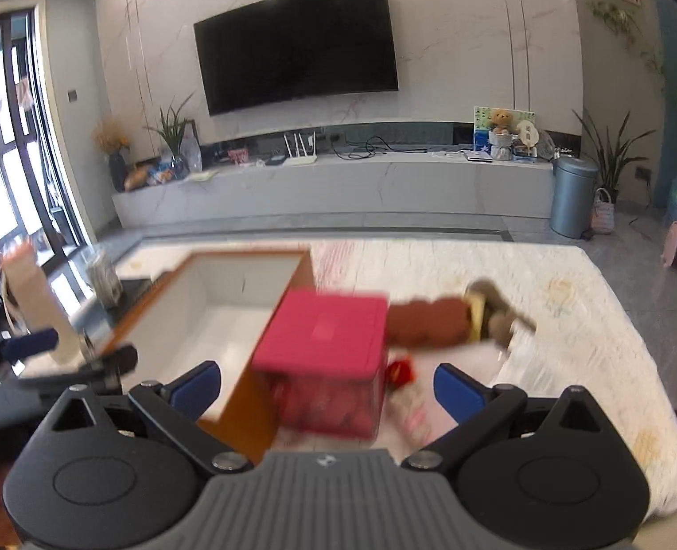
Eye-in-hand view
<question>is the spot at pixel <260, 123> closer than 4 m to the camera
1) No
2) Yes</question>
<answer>2</answer>
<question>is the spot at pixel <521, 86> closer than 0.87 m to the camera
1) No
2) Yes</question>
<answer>1</answer>
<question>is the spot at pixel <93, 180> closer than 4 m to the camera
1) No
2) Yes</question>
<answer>2</answer>
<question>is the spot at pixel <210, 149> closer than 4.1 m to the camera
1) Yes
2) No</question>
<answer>1</answer>
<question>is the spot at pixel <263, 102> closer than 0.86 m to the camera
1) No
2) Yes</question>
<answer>1</answer>
